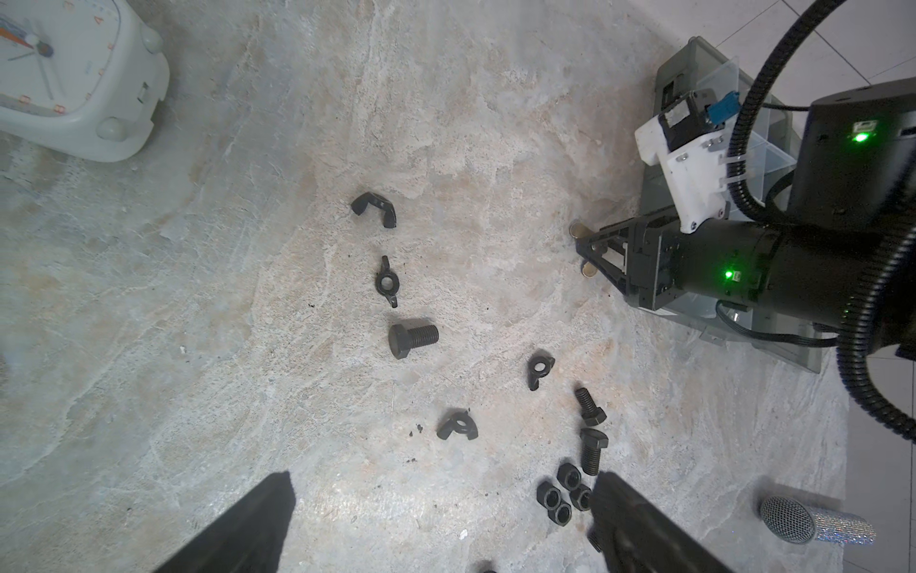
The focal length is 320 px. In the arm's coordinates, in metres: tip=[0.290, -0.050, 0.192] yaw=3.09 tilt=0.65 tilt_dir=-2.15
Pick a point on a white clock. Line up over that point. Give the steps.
White clock: at (74, 74)
Going straight down, the gripper lands at: (359, 389)
Error right in the image ≈ -0.166 m
Error up in the image ≈ 0.182 m
Image right, in the arm's axes = (cos(yaw), sin(yaw)) = (cos(3.09), sin(3.09)) = (-0.999, 0.052)
Image up, in the arm's axes = (-sin(yaw), cos(yaw)) = (-0.052, -0.999)
Move = error right × image right + error up × image up = -0.166 × (-0.999, 0.052) + 0.182 × (-0.052, -0.999) = (0.156, -0.190) m
Goal = tip + move = (0.290, -0.050) + (0.156, -0.190) = (0.446, -0.240) m
Length of the move = √(0.156² + (-0.190)²) = 0.246 m
Lined up to begin with (within 0.02 m)? 0.246 ≥ 0.02, so no
